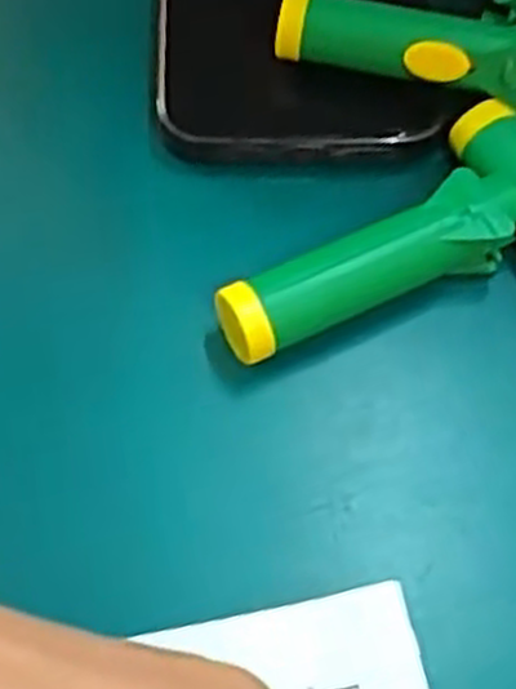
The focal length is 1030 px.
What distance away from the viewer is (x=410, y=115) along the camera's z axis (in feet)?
0.904

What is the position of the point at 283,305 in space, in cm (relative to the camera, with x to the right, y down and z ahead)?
(0.6, -0.9, 24.5)

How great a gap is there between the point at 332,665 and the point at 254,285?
87 millimetres

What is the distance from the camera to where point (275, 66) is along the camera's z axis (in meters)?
0.281

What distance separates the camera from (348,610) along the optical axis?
215mm

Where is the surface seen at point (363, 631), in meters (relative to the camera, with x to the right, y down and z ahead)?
(0.021, 0.058, 0.213)

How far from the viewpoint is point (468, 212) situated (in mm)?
257

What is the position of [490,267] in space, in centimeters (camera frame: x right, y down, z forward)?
(6.0, -2.0, 26.7)

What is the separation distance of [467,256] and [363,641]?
101mm

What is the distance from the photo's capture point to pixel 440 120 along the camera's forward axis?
27.6 cm

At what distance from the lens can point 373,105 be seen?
276mm

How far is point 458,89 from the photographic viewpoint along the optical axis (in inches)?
10.62

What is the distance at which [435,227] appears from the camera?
0.835 ft

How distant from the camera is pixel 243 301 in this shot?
0.244 meters

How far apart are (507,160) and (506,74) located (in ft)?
0.074
